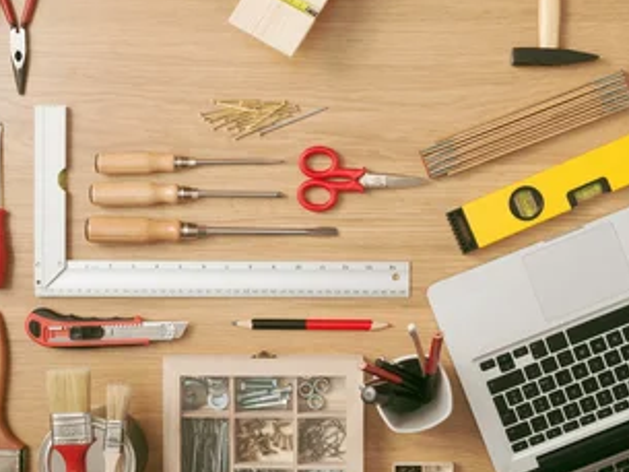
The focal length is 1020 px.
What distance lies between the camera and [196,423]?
1.39 meters

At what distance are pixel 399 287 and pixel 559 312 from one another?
22 centimetres

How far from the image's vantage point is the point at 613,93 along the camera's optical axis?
1.40m

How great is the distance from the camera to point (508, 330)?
137 cm

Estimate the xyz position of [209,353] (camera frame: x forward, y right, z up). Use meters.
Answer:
(1.43, -0.15, -0.16)

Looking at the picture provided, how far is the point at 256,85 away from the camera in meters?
1.42

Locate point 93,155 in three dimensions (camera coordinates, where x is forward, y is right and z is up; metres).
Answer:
(1.43, -0.31, 0.11)

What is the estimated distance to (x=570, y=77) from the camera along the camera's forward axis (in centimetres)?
141

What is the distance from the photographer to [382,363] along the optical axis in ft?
4.22

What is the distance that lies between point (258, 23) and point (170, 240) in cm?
32

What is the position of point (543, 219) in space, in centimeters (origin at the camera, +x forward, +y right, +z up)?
(140, 31, 2)

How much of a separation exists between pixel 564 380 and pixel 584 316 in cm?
9

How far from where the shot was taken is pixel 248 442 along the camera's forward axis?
55.0 inches

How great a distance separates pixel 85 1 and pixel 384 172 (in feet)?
1.58

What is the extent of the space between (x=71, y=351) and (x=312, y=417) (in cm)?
35

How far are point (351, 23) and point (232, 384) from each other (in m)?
0.52

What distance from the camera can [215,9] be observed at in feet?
4.64

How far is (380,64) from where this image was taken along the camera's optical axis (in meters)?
1.42
